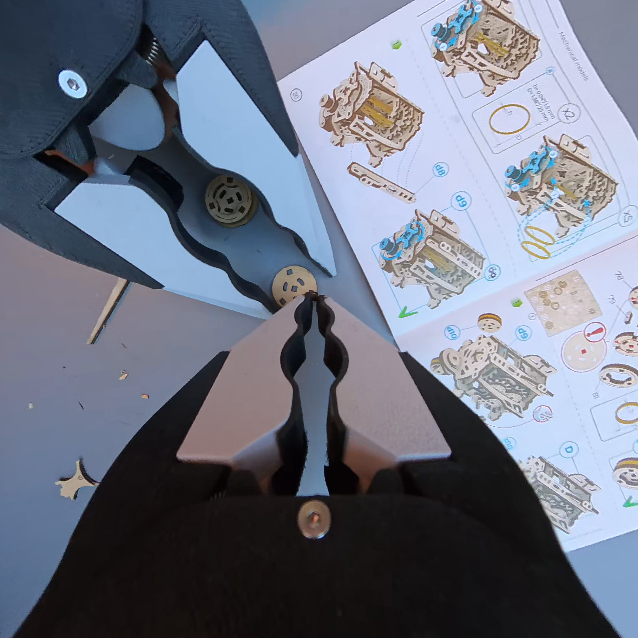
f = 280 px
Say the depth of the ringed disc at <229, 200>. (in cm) 15.7 centimetres
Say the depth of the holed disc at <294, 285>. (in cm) 16.1 centimetres
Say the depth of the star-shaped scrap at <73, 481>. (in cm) 18.1 centimetres
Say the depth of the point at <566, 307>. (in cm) 14.7 centimetres
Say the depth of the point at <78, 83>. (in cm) 7.5 centimetres
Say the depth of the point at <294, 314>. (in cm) 11.5 centimetres
